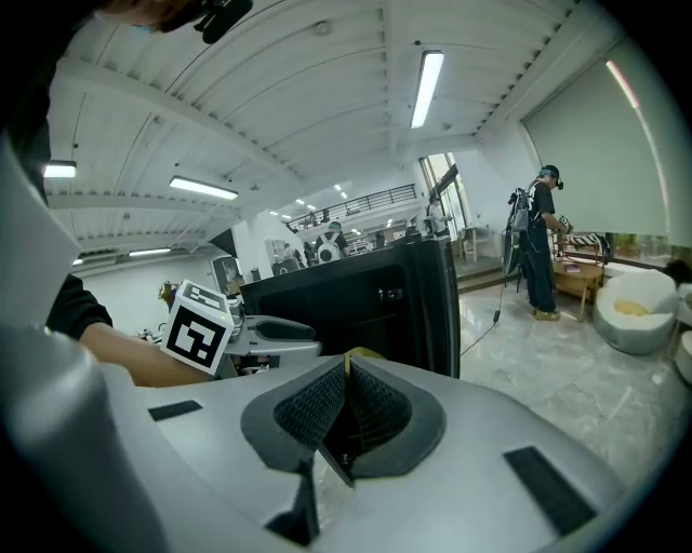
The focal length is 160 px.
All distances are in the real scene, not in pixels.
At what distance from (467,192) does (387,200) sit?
2.524 m

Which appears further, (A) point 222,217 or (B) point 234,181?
(A) point 222,217

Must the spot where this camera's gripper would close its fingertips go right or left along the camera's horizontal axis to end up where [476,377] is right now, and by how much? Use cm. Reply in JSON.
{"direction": "right", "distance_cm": 98.9}

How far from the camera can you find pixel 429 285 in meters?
0.272

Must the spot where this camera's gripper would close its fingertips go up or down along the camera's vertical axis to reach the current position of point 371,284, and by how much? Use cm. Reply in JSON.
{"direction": "up", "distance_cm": 3.2}

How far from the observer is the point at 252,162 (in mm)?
2118

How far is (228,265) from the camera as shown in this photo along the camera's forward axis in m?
4.466

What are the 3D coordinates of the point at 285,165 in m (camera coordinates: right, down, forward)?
(-1.065, -1.940, 2.465)

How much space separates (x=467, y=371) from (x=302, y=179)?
13.314ft

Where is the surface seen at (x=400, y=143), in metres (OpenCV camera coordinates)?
(1.051, -2.587, 2.582)

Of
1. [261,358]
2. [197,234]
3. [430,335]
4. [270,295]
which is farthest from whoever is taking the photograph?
[197,234]

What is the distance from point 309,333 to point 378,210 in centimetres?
530.7

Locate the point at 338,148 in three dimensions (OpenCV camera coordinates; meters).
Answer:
(-0.133, -2.243, 2.449)

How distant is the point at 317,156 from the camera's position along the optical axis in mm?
2516

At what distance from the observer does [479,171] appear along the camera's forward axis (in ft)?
8.586

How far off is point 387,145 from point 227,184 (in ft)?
10.093

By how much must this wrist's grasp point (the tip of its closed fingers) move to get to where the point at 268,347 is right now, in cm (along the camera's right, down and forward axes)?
(-8.8, 3.4, 7.3)

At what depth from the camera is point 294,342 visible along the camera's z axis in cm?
20.2

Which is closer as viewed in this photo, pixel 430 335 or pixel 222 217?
pixel 430 335

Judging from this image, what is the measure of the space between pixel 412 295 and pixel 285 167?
3211 millimetres

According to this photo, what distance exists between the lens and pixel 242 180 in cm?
249.1

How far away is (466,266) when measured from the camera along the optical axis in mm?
3007

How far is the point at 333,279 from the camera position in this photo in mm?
306

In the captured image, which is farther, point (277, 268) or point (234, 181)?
point (277, 268)

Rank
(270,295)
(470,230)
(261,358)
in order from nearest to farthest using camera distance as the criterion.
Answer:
(261,358) → (270,295) → (470,230)

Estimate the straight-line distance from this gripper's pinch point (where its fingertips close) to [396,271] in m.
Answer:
0.264

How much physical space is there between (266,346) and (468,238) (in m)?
4.303
